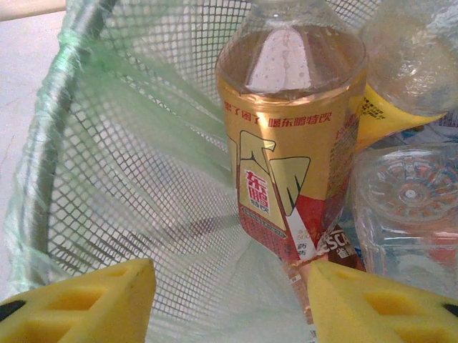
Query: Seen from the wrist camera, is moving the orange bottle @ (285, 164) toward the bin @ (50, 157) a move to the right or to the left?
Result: Left.
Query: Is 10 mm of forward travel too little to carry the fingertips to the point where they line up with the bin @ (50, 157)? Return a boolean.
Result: True
